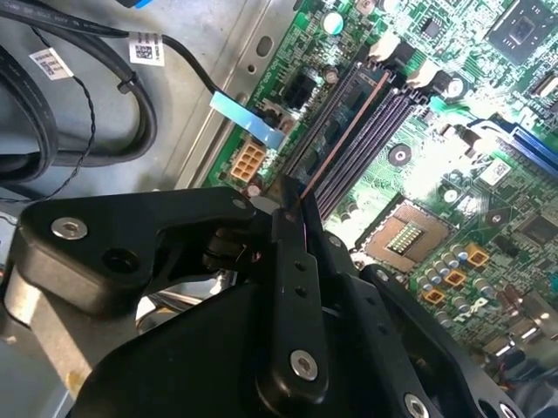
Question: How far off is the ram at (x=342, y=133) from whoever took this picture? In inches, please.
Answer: 6.5 in

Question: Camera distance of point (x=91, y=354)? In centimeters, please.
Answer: 6.0 cm

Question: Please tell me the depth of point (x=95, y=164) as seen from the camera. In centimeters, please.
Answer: 17.8 cm

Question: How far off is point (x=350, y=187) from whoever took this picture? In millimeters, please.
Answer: 179 mm

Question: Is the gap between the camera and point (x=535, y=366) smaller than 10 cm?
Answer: no

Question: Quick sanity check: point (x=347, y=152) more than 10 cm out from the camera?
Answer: yes

